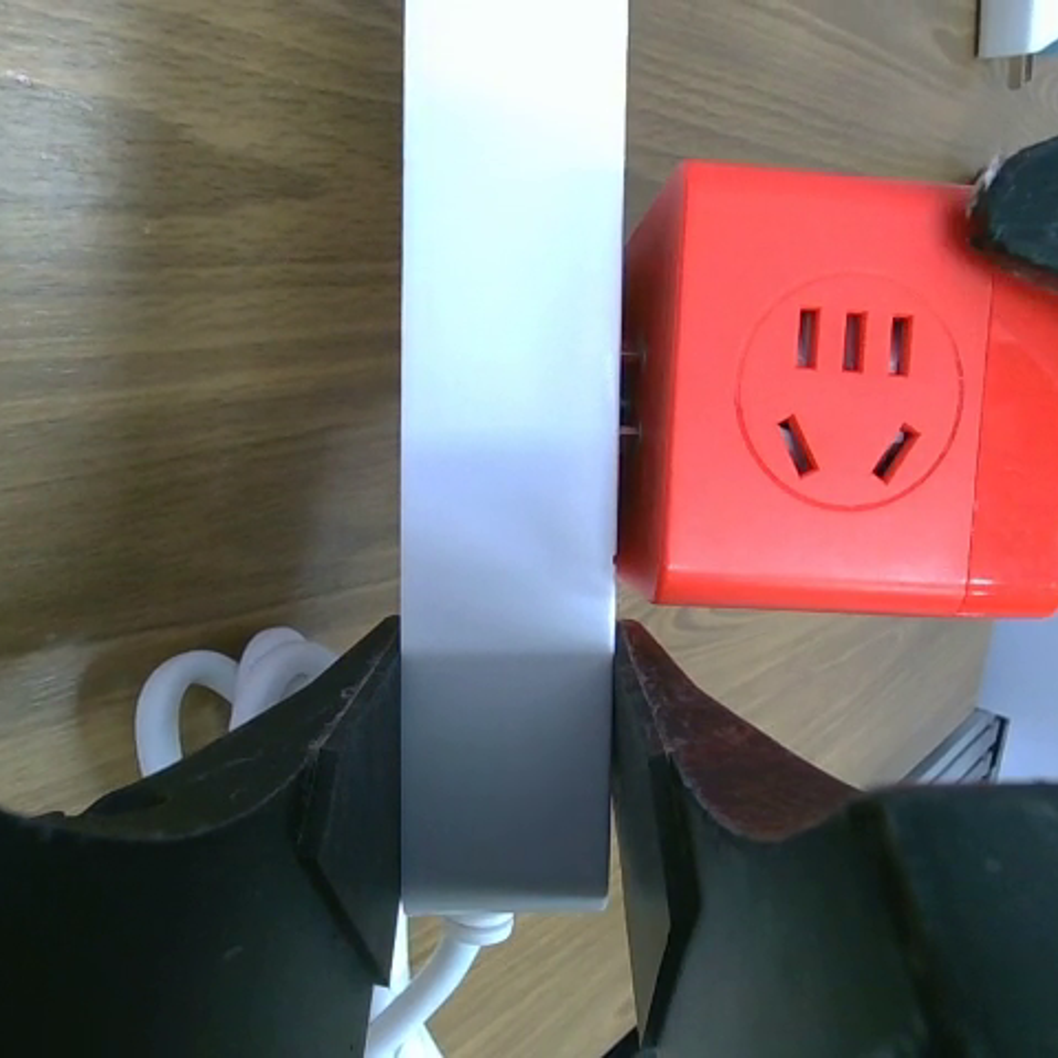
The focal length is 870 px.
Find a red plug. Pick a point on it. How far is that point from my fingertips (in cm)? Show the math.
Where the fingertips would meet: pixel (514, 635), depth ~ 14.9 cm
Red plug: pixel (858, 397), depth ~ 11.2 cm
Ahead = object depth - fingertip depth = 11.2 - 14.9 = -3.7 cm
Right of the fingertips ~ 4.6 cm
Down from the fingertips ~ -3.5 cm
Distance = sqrt(ahead**2 + right**2 + down**2) = sqrt((-3.7)**2 + 4.6**2 + (-3.5)**2) = 6.9 cm
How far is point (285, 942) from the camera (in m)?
0.074
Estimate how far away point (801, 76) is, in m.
0.277
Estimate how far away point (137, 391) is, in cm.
15.1
